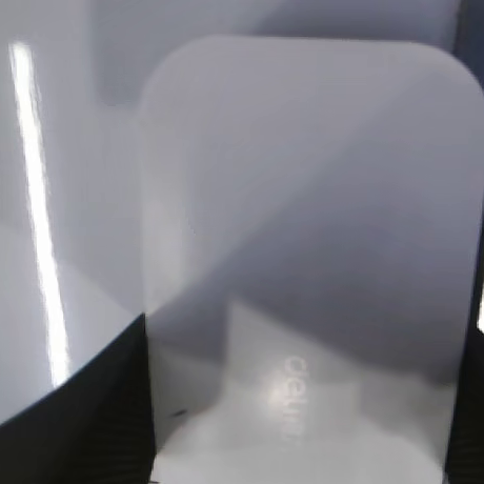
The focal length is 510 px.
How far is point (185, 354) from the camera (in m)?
0.096
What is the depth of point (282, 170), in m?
0.086
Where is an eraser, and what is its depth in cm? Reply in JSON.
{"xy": [310, 210], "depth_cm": 8.8}
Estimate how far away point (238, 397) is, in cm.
9.8
